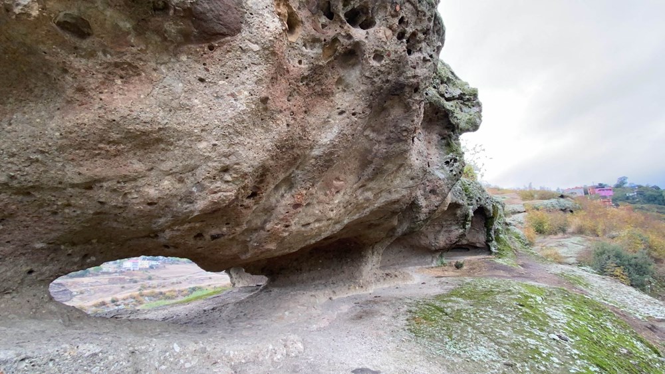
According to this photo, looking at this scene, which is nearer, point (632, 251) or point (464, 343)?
point (464, 343)

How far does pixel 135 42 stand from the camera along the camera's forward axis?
2.75 meters

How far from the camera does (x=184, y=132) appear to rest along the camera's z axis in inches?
117

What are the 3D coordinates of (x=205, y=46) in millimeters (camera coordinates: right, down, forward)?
(-1083, -1202, 2975)

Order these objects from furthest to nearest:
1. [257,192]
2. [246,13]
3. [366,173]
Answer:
[366,173]
[257,192]
[246,13]

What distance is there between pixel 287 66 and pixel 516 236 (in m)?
12.3

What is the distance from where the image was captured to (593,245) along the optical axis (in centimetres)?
1281

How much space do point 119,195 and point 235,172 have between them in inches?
39.7

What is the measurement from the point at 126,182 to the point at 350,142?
246 cm

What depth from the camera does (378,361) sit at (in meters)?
3.38

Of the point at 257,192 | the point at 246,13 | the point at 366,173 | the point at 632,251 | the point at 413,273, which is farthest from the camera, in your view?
the point at 632,251

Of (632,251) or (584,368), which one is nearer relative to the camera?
(584,368)

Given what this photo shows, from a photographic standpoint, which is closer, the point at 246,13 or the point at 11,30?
the point at 11,30

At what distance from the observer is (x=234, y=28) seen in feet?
9.79

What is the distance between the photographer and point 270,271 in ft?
19.8

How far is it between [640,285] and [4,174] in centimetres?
1495

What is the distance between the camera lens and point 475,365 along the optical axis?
334 cm

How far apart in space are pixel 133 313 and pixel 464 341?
4750mm

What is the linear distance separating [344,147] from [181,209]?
1995 mm

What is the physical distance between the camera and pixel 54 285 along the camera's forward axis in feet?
15.5

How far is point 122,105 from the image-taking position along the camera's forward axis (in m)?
2.78

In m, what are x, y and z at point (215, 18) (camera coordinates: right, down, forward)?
(-0.96, -1.39, 2.87)

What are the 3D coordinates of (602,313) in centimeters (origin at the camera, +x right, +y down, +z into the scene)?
(407, 190, 525)
